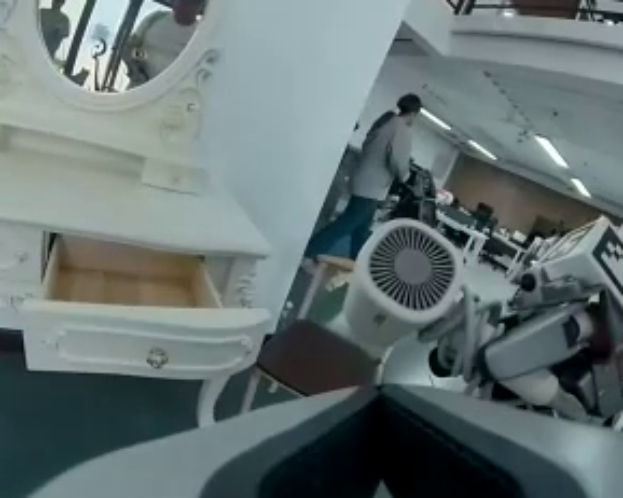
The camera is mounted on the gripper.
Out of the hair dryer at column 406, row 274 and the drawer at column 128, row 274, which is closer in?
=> hair dryer
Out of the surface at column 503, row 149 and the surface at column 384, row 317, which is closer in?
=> surface at column 384, row 317
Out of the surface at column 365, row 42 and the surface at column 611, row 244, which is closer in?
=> surface at column 611, row 244
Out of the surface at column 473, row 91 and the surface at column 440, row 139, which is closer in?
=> surface at column 473, row 91
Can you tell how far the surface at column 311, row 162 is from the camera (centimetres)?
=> 128
